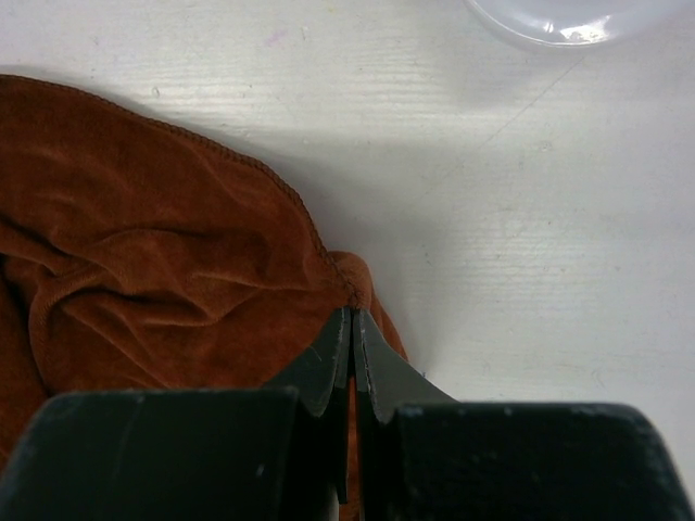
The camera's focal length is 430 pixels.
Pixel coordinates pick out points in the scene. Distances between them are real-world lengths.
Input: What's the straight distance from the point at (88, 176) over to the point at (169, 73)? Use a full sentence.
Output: Between the point at (88, 176) and the point at (169, 73), the distance is 7.8cm.
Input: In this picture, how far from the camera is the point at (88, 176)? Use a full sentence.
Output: Relative to the camera, the point at (88, 176) sits at a depth of 24.6cm.
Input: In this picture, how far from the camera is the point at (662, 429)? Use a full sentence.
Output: The camera is separated from the point at (662, 429) by 25.1cm.
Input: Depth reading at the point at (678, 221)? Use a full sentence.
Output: Measured from the camera, the point at (678, 221) is 21.5cm away.
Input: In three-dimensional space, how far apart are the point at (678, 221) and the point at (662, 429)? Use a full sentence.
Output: Going straight from the point at (678, 221) to the point at (662, 429) covers 12.6cm.
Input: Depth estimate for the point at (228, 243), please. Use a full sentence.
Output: The photo places the point at (228, 243) at a depth of 24.3cm.
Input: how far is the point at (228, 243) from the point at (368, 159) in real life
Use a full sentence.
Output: The point at (368, 159) and the point at (228, 243) are 9.2cm apart.
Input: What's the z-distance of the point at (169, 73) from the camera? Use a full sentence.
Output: The range from the camera to the point at (169, 73) is 22.9cm.
